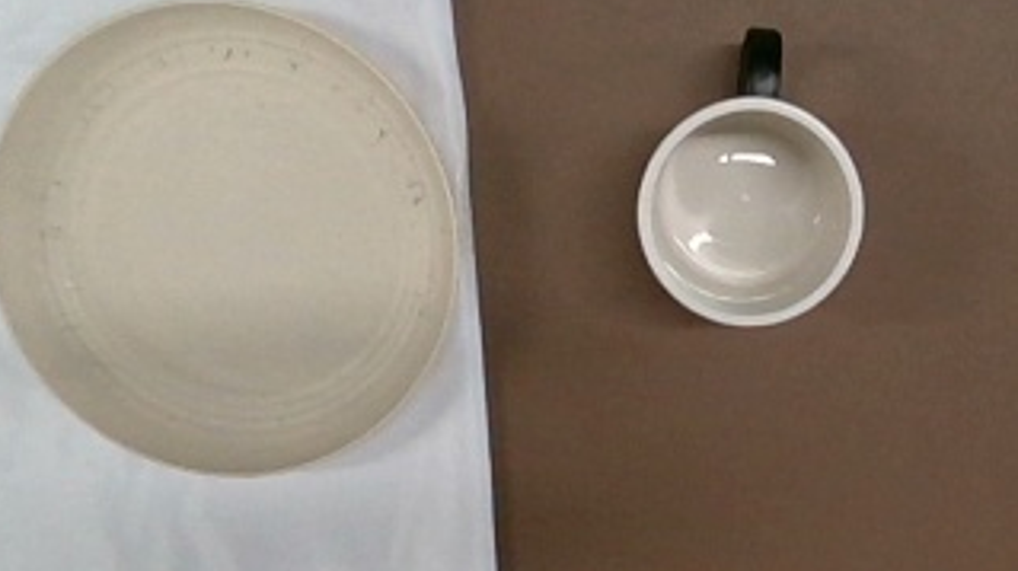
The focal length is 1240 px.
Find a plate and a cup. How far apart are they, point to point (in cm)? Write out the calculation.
Plate: at (215, 199), depth ≈ 59.7 cm
Cup: at (748, 199), depth ≈ 59.3 cm
Offset in the image plane ≈ 25.8 cm
Depth offset = 59.7 − 59.3 = 0.4 cm
Total distance = √(offset in the image plane² + depth offset²) = √(25.8² + 0.4²) = 25.8 cm
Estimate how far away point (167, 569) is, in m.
0.643
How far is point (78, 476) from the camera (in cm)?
63.4
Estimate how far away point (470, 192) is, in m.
0.604
